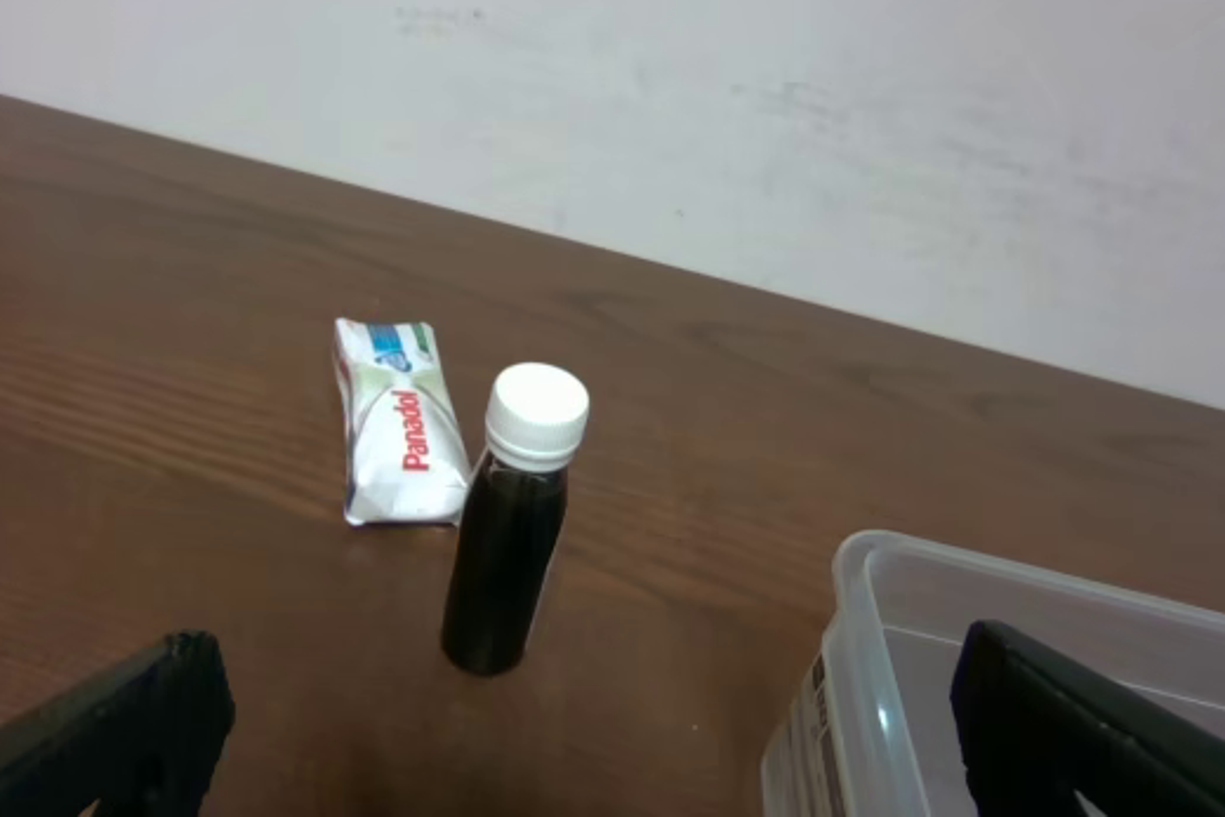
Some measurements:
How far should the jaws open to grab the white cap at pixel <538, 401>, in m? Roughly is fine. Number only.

0.03

